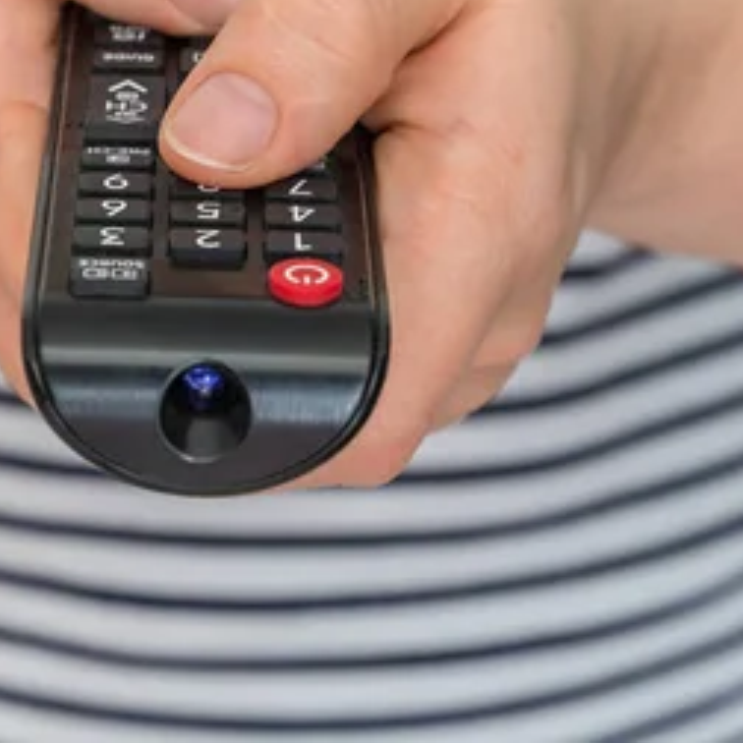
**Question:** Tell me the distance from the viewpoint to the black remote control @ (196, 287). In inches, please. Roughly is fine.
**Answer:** 17 in

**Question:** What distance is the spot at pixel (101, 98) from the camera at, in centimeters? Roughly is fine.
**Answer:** 46 cm

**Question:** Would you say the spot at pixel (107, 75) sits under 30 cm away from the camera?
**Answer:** No

